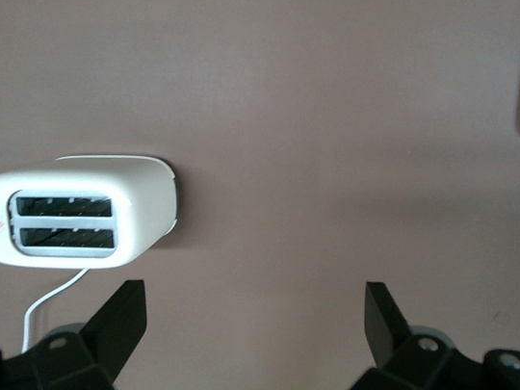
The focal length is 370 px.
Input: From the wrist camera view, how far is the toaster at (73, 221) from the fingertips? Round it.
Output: 40 cm
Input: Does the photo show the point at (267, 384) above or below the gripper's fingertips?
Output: below
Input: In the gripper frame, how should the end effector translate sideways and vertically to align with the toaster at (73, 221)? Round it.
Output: 25 cm to the left, then 4 cm down
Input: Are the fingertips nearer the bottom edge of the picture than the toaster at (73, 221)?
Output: yes
